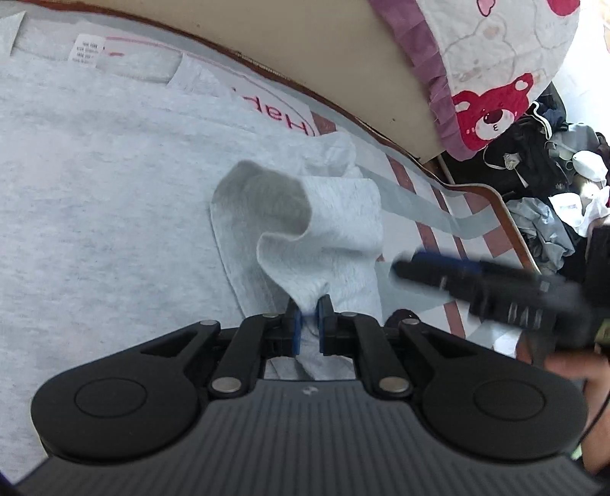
Pixel (275, 89) farther than pixel (258, 334) by? A rough figure will do.
Something like 9 inches.
Say the depth of the grey shirt seen at (114, 213). A rough figure will do.
Estimated at 5 inches.
Could you estimate how far pixel (276, 255) is from the camera? A rough figure will do.
It's roughly 6 inches from the lens.
Give me the depth of pixel (117, 61). A rough figure will do.
I'd say 6 inches.
Check whether the distance from the camera to pixel (493, 99) exceeds 30 inches. Return a boolean.
false
What is the depth value of pixel (488, 247)? A rough figure will do.
Around 25 inches.
Could you tell me how far apart pixel (276, 255) and the grey shirt seen at (114, 213) really are? A rough figure will do.
The distance is about 4 inches.
What's the camera depth reading for pixel (194, 71)? A rough figure will do.
8 inches or so.
